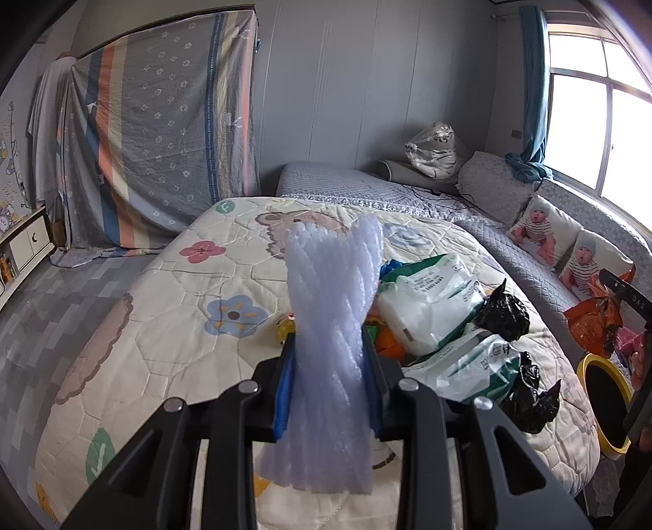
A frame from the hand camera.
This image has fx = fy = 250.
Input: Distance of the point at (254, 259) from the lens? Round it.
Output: Approx. 0.40 m.
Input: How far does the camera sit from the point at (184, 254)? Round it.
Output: Approx. 0.39 m.
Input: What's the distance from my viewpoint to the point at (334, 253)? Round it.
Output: Approx. 0.13 m.
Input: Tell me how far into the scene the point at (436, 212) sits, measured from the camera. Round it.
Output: Approx. 1.28 m.
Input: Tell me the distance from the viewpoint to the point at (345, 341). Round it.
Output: Approx. 0.10 m.
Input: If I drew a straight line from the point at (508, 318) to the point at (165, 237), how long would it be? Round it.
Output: Approx. 1.86 m.
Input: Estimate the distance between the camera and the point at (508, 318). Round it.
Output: Approx. 0.22 m.
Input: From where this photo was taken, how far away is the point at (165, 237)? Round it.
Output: Approx. 1.48 m.
